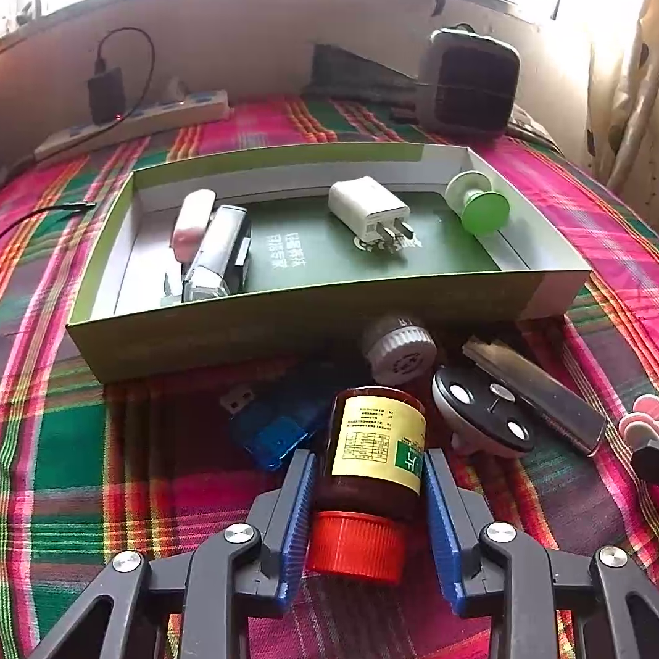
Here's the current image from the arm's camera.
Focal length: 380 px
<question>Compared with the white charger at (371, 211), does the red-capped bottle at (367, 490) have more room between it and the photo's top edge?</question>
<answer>yes</answer>
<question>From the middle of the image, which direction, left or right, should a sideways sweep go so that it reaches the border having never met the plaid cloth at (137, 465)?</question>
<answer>right</answer>
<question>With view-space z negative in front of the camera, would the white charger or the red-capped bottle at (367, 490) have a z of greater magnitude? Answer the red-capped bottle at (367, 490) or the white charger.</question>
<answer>the white charger</answer>
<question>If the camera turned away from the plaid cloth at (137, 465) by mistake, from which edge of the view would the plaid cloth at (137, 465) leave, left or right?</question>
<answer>left</answer>
